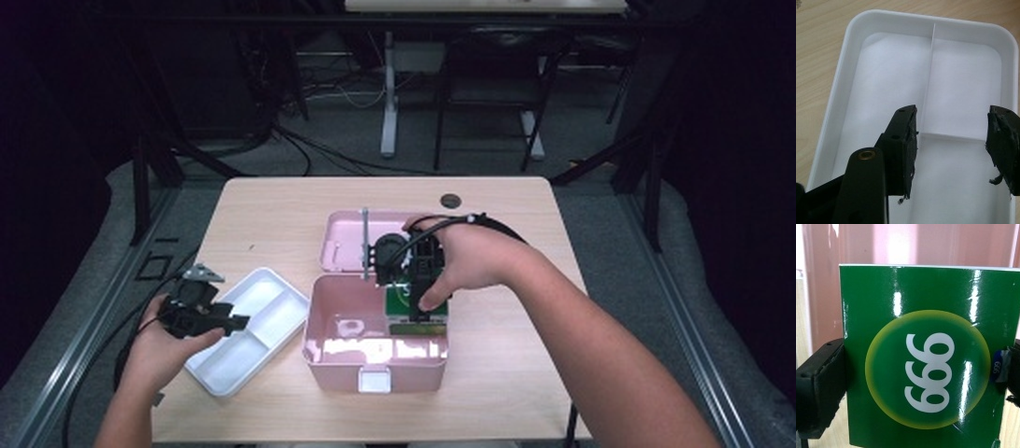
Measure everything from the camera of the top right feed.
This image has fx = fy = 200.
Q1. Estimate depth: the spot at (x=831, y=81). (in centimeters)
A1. Measured from the camera, the spot at (x=831, y=81) is 21.3 centimetres away.

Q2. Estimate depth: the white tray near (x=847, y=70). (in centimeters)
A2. Measured from the camera, the white tray near (x=847, y=70) is 19.7 centimetres away.

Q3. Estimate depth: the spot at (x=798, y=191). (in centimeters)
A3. Measured from the camera, the spot at (x=798, y=191) is 6.2 centimetres away.

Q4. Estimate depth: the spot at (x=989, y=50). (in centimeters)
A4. Measured from the camera, the spot at (x=989, y=50) is 20.5 centimetres away.

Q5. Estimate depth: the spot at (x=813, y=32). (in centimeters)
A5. Measured from the camera, the spot at (x=813, y=32) is 22.9 centimetres away.

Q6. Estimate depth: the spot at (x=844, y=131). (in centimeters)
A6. Measured from the camera, the spot at (x=844, y=131) is 19.9 centimetres away.

